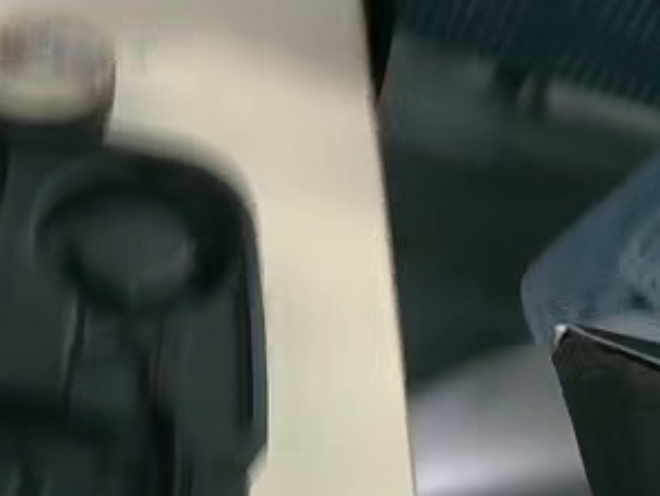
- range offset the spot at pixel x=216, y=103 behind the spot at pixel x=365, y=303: 4.9 centimetres.
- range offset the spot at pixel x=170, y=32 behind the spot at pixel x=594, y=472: 24.8 centimetres.
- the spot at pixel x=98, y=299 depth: 23.1 centimetres.
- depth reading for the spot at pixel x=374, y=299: 27.9 centimetres.
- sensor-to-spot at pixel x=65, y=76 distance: 30.5 centimetres.
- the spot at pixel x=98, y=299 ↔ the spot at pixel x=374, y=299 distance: 8.9 centimetres.
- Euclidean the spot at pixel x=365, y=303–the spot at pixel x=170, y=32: 14.6 centimetres.
